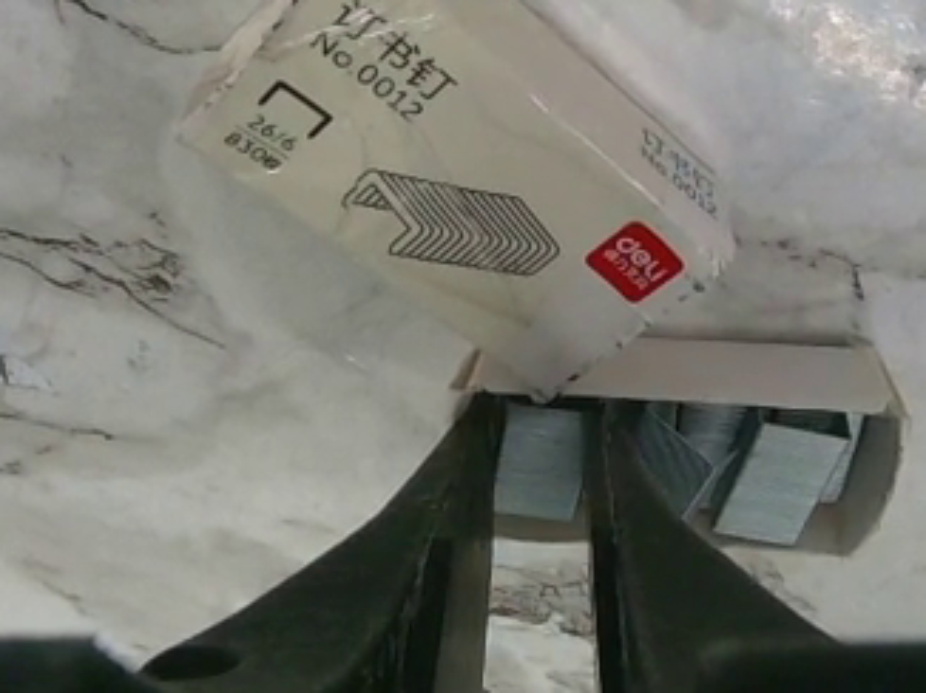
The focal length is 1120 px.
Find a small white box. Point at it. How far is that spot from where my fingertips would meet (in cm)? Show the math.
Where the fingertips would meet: at (538, 449), depth: about 14.9 cm
Small white box: at (396, 97), depth: about 11.3 cm
Forward = object depth - fingertip depth = 11.3 - 14.9 = -3.6 cm
Right of the fingertips: about -1.3 cm
Down from the fingertips: about -4.0 cm
Total distance = sqrt(forward^2 + right^2 + down^2) = sqrt((-3.6)^2 + (-1.3)^2 + (-4.0)^2) = 5.5 cm
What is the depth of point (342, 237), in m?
0.124
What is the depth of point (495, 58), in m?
0.111
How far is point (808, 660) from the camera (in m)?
0.034
